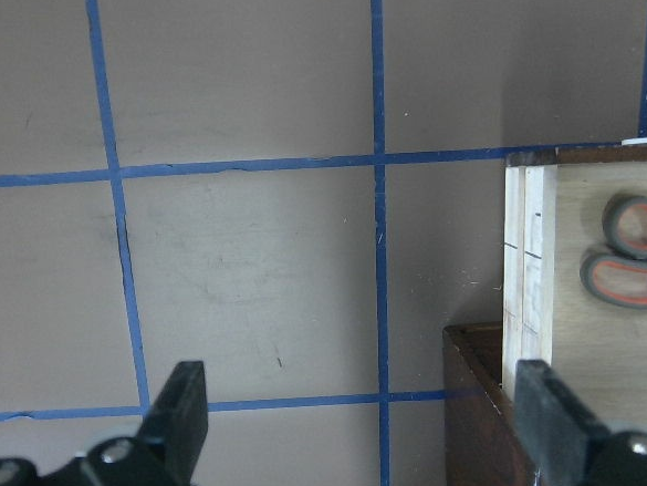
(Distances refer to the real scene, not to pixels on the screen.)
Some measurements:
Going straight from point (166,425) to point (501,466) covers 0.311 metres.
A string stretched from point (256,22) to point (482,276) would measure 0.308 metres.
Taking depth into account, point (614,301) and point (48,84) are 0.488 metres apart.
